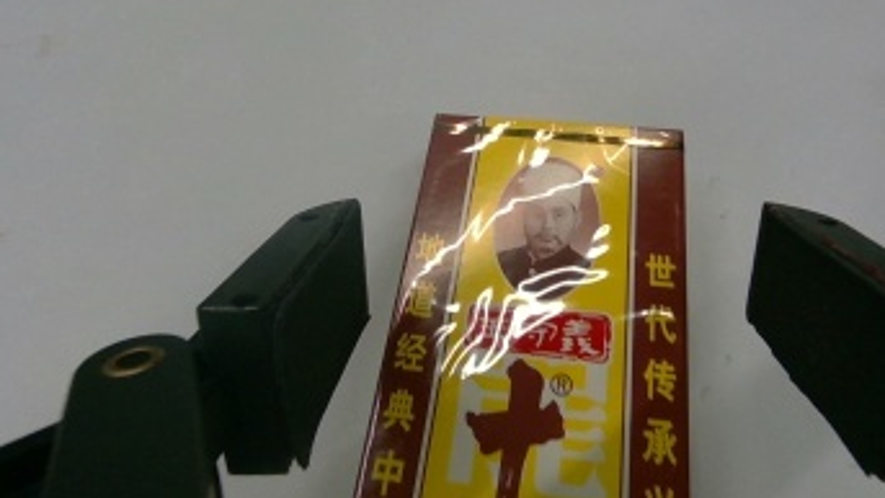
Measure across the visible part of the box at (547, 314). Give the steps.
Real size ≈ 5.7 cm
Endpoints: (396, 314), (685, 314)
Size in pixels = 685 - 396 = 289 px
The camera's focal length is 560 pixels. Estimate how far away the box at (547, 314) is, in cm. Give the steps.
Depth = focal length * real size / size in pixels = 560 * 5.7 / 289 = 11.0 cm
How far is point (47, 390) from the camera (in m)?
0.133
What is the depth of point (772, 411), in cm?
12.3
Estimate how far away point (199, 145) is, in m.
0.163
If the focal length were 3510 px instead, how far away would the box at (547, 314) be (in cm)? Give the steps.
Depth = focal length * real size / size in pixels = 3510 * 5.7 / 289 = 69.2 cm
